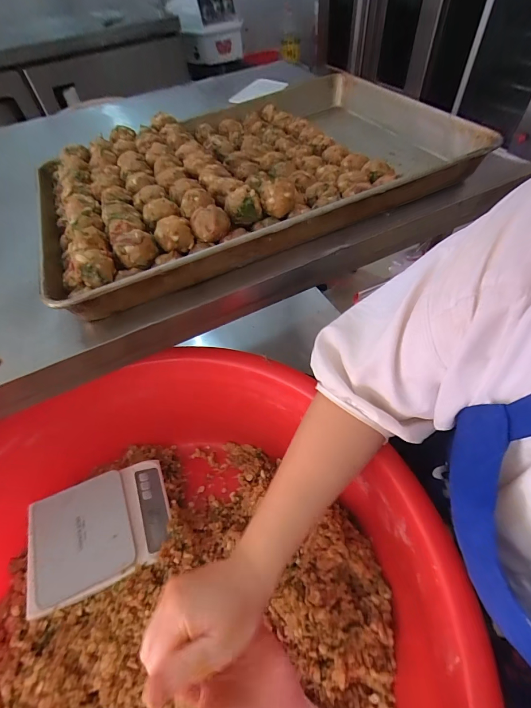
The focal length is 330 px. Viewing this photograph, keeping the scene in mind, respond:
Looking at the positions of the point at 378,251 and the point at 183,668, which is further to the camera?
the point at 378,251

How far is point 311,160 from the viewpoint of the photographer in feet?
1.576

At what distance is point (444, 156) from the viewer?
1.609 ft

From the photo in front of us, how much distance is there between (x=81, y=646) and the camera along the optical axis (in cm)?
38.5

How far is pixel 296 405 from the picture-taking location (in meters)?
0.453

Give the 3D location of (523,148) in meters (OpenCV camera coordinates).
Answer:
(1.064, -0.845, 1.342)

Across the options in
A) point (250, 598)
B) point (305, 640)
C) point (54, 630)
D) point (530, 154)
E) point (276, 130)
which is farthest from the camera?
point (530, 154)

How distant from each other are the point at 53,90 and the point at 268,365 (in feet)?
6.363

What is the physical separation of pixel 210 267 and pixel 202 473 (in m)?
0.364

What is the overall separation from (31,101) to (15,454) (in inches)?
73.96

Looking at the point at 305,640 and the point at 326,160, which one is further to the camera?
the point at 326,160

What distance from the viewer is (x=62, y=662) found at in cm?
37.5

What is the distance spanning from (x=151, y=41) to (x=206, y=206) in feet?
6.669

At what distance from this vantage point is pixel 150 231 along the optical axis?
1.285 feet

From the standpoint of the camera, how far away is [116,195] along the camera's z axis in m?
0.420

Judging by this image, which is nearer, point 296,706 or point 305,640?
point 296,706

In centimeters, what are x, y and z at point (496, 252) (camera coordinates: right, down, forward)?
(14.4, -6.3, 20.3)

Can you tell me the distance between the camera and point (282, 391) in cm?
45.5

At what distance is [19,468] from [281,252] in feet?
1.574

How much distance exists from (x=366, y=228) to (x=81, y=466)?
0.574m

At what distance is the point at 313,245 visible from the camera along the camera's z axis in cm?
42.5

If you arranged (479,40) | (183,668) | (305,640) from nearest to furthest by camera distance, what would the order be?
(183,668) < (305,640) < (479,40)

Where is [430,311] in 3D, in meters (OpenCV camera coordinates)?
(0.128, -0.033, 0.253)
